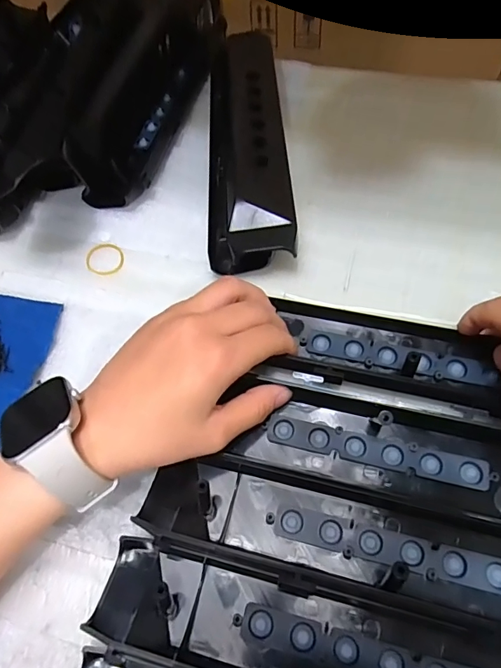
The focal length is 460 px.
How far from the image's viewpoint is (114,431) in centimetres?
22.8

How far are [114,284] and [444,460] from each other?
0.257m

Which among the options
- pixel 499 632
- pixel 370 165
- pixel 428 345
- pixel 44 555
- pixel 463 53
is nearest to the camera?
pixel 499 632

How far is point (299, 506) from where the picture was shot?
0.859 ft

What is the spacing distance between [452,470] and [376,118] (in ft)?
1.056

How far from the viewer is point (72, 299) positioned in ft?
1.124

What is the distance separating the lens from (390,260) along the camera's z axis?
346 mm

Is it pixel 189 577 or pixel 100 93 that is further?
pixel 100 93

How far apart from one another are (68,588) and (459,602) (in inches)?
8.18

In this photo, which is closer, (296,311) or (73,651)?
(73,651)

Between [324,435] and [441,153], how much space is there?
0.902 feet

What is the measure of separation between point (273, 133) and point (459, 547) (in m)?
0.316

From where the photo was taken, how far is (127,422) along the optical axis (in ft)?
0.752

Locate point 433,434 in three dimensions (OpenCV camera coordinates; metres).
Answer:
(0.112, 0.062, 0.281)

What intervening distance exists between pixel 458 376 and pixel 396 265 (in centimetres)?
9.6

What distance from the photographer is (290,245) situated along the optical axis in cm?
31.9

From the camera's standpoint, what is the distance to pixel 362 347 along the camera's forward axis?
0.306 meters

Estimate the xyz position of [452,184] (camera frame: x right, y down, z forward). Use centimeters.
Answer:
(16.7, -12.4, 37.8)

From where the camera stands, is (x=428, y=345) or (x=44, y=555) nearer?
(x=44, y=555)

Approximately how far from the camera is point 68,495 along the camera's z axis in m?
0.223

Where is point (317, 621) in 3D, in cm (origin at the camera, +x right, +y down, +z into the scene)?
(3.4, 14.7, 23.4)

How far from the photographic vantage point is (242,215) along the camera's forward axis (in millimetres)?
324

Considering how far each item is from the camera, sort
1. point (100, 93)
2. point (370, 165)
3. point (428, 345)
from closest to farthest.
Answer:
point (428, 345) → point (100, 93) → point (370, 165)
